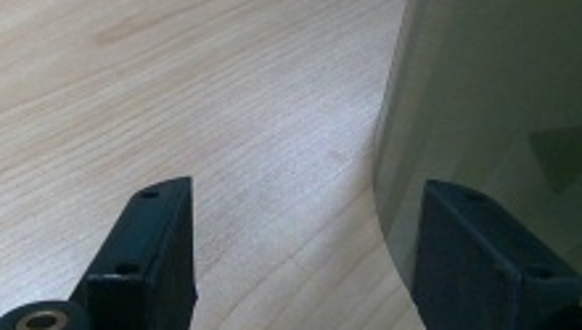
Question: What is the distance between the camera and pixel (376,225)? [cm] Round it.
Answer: 18

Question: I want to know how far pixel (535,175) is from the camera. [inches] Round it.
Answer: 4

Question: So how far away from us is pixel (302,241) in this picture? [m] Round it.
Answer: 0.17

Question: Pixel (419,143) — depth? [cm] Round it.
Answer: 14

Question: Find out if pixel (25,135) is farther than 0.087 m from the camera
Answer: yes

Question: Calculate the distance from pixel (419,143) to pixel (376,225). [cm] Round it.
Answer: 4

